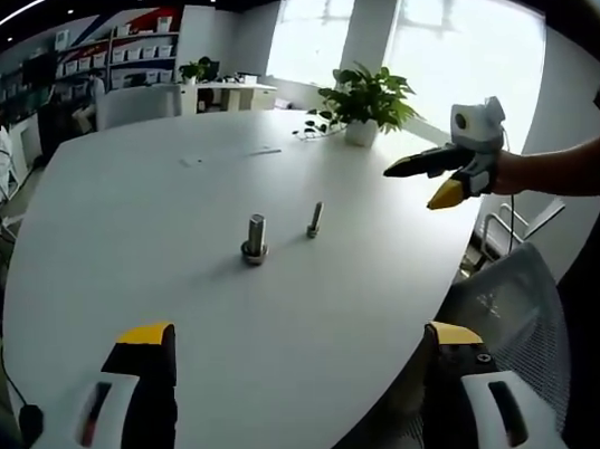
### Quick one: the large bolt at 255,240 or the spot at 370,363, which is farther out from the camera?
the large bolt at 255,240

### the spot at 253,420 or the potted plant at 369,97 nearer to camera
the spot at 253,420

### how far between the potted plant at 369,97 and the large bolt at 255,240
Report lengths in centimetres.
80.9 centimetres

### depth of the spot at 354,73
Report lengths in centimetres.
79.9 centimetres

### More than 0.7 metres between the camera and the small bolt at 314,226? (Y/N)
N

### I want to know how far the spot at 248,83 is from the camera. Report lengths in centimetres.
309.3 centimetres

